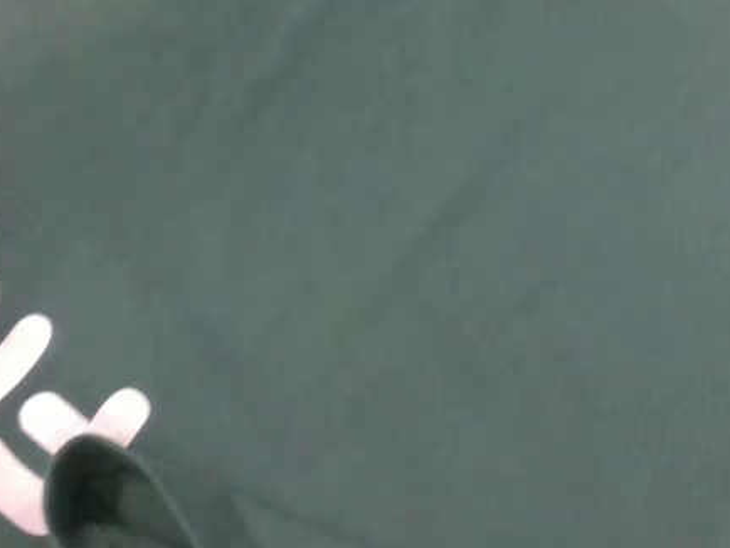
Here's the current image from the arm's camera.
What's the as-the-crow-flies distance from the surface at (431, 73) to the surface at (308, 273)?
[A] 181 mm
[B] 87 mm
B
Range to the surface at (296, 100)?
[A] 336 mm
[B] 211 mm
A
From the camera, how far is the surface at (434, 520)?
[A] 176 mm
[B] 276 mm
B
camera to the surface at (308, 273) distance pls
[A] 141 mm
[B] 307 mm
B
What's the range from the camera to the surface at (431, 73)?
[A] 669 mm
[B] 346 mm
B
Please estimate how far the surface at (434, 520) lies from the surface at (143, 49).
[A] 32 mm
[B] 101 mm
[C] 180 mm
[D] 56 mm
C
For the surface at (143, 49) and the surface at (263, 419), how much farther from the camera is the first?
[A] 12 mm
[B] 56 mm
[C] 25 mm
B
